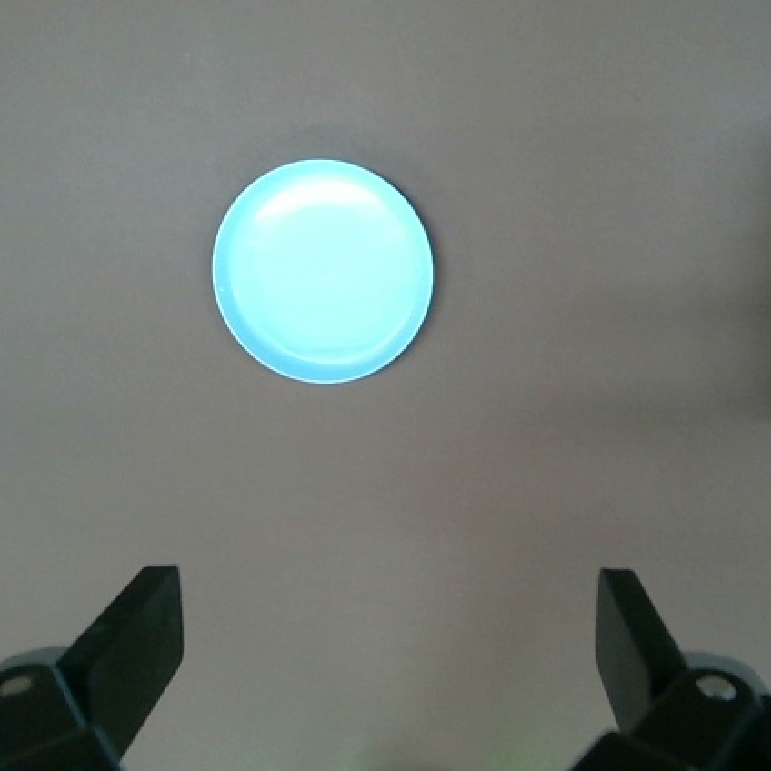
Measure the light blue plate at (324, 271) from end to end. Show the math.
Real size ≈ 18.5 cm
Endpoints: (322, 160), (322, 382)
Size in the image = 382 − 160 = 222 px
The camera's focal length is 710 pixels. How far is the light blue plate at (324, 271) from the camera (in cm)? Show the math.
Distance from the camera = focal length × real size ÷ size in the image = 710 × 18.5 ÷ 222 = 59.2 cm
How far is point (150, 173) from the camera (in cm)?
59.7
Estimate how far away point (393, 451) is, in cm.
62.6
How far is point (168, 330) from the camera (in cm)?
61.9
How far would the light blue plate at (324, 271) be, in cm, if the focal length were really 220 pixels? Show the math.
Distance from the camera = focal length × real size ÷ size in the image = 220 × 18.5 ÷ 222 = 18.3 cm
